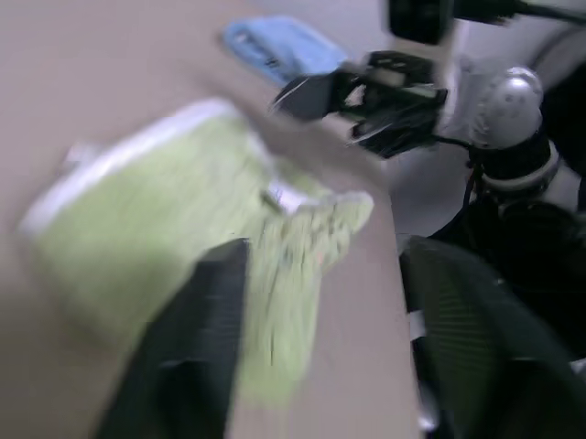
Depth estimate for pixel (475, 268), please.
~0.08m

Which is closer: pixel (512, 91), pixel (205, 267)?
pixel (205, 267)

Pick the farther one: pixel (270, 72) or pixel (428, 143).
pixel (270, 72)

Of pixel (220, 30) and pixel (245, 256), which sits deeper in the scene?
pixel (220, 30)

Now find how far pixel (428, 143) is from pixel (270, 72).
~0.28m

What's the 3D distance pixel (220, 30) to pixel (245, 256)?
~0.46m

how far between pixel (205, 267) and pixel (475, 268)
~0.06m

